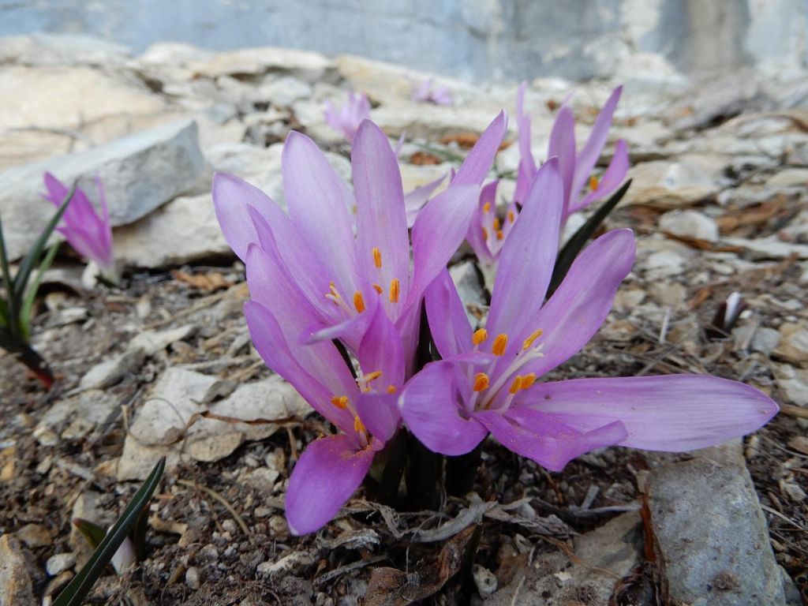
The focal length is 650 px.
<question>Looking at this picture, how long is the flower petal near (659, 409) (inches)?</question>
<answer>1.3 inches</answer>
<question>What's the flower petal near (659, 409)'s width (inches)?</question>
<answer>0.4 inches</answer>
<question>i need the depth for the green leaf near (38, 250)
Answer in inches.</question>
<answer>6.8 inches</answer>
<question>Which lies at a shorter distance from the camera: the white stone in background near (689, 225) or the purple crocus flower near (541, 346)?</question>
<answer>the purple crocus flower</answer>
